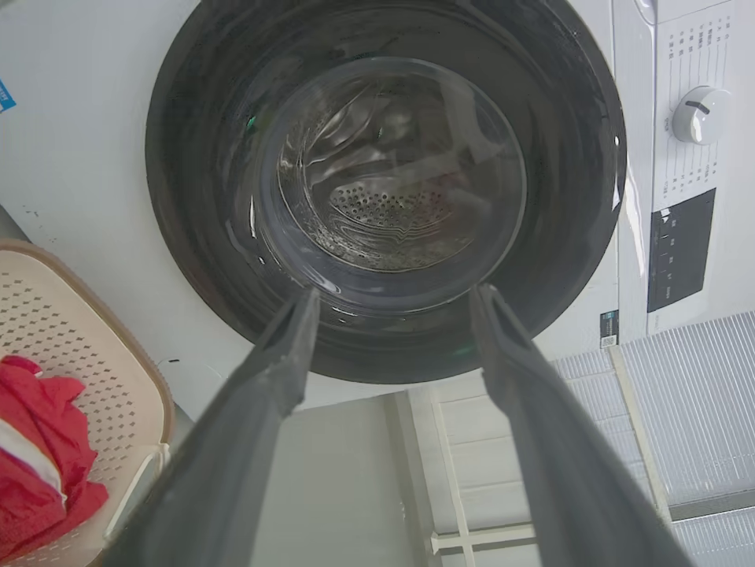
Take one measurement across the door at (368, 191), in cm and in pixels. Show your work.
Real size ≈ 48.1 cm
Endpoints: (150, 191), (622, 191)
Size in the image = 622 - 150 = 472 px
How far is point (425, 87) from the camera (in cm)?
39.6
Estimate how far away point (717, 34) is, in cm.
34.9
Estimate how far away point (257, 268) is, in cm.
46.2
